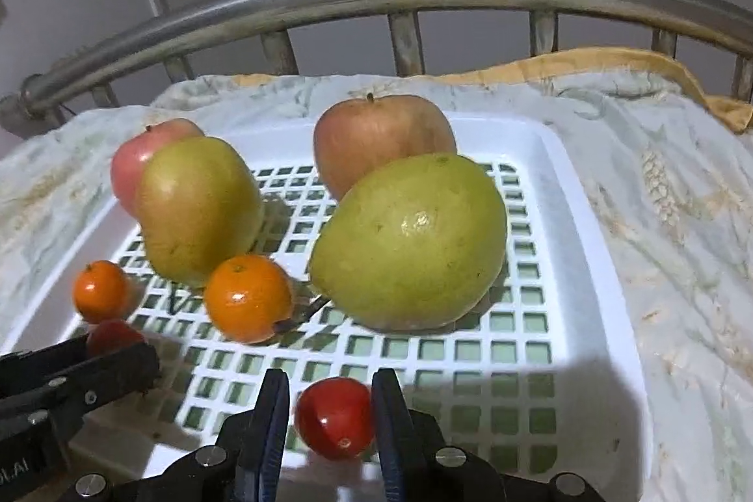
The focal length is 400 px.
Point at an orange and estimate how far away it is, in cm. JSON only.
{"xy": [247, 294], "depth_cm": 16.7}
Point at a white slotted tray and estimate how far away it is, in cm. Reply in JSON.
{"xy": [532, 382], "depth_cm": 14.2}
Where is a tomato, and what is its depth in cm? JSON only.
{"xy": [333, 408], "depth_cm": 11.6}
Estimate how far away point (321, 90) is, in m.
0.338
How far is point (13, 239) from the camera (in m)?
0.333
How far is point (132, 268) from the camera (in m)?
0.245
